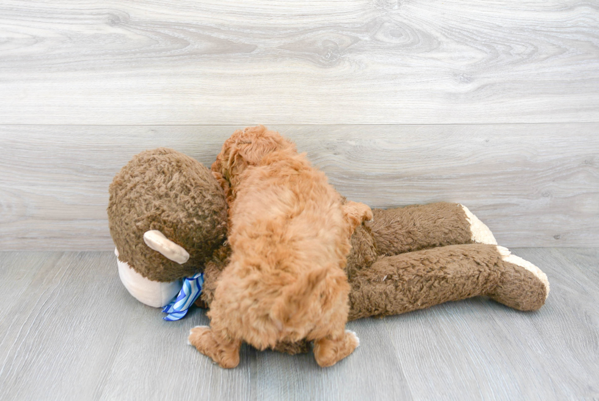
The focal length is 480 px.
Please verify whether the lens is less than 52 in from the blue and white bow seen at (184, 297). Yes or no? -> yes
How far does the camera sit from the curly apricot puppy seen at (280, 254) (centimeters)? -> 51.3 cm
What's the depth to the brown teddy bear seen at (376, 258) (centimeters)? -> 71.2 cm
